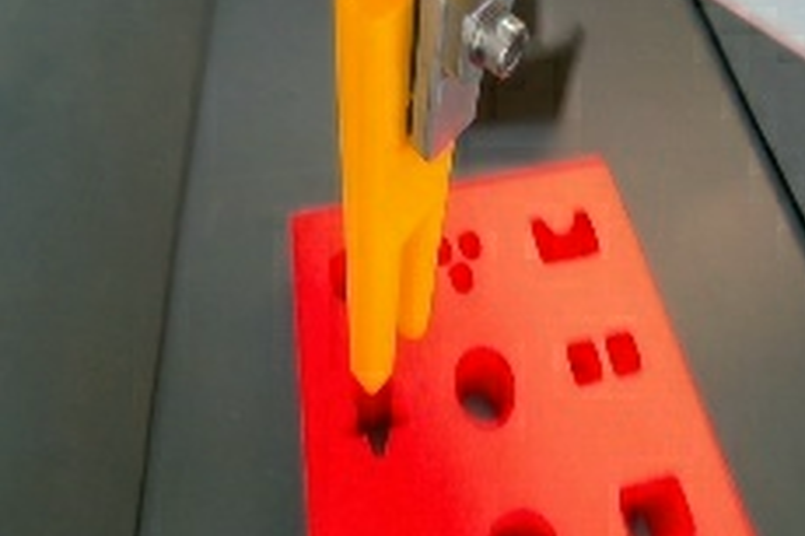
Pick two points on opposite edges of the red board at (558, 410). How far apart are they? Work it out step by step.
Real size: about 22.6 cm
Endpoints: (306, 425), (698, 403)
Apparent size = sqrt((698 - 306)^2 + (425 - 403)^2) = 393 px
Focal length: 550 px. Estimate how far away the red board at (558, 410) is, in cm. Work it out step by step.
Depth = focal length * real size / apparent size = 550 * 22.6 / 393 = 31.6 cm
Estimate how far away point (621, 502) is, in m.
0.304
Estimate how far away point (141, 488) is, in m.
0.344
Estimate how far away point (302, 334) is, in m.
0.338
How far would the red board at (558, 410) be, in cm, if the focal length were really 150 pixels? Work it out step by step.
Depth = focal length * real size / apparent size = 150 * 22.6 / 393 = 8.6 cm
